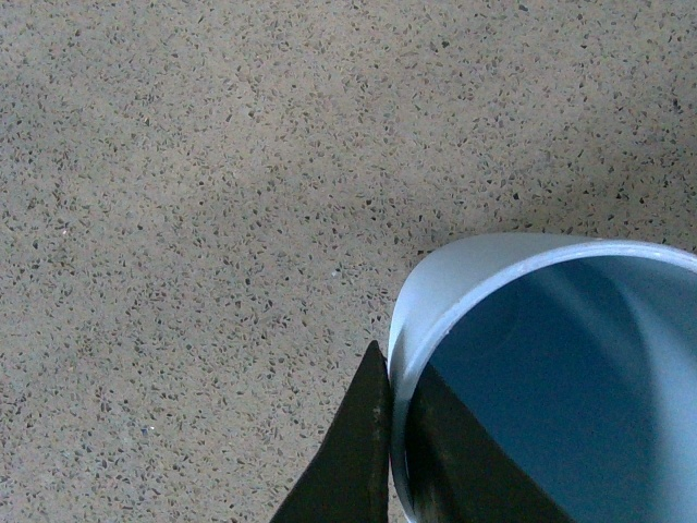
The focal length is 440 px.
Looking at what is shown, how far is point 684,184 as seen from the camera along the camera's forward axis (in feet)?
0.613

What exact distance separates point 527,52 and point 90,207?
216 mm

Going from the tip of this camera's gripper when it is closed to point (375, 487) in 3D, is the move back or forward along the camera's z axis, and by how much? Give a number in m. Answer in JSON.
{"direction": "back", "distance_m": 0.041}

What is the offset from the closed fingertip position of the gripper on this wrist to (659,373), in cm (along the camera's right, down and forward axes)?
(7.2, 0.6, 1.0)

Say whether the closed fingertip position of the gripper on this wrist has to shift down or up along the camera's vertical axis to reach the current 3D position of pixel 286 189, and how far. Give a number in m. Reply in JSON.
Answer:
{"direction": "up", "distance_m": 0.058}

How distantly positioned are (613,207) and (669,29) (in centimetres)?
8.4

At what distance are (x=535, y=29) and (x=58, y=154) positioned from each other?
23.3 cm

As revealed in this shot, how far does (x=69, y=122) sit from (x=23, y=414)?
0.461ft

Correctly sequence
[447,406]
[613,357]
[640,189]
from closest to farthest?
[447,406] < [613,357] < [640,189]

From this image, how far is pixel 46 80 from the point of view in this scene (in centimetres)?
21.2

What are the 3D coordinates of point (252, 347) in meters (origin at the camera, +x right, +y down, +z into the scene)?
(-0.043, 0.035, 0.196)

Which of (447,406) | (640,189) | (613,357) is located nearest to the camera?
(447,406)

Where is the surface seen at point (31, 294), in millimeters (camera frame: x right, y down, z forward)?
(-151, 12, 205)

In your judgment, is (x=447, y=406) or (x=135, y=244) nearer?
(x=447, y=406)

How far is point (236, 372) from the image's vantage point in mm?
196

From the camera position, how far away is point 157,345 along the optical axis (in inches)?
7.83

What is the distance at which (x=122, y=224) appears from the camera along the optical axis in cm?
20.4

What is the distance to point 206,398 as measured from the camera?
0.642ft

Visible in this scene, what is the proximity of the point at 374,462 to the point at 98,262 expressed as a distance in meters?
0.187

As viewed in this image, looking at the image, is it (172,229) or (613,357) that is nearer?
(613,357)

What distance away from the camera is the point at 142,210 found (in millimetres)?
204

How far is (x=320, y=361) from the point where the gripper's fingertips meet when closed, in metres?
0.096

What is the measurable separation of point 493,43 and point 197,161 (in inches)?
5.79

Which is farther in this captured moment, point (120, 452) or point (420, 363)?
point (120, 452)

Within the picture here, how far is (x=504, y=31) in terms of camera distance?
7.77 inches

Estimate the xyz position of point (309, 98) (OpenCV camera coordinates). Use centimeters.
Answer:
(-1.8, -7.9, 20.2)

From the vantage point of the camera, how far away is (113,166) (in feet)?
0.677
